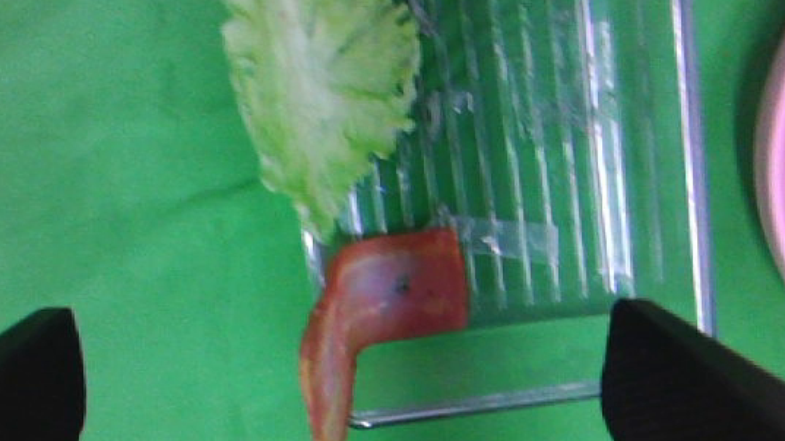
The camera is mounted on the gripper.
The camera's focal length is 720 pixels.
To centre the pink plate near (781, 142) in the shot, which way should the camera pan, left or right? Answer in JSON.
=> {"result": "right"}
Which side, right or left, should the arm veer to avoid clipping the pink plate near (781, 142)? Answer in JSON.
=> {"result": "left"}
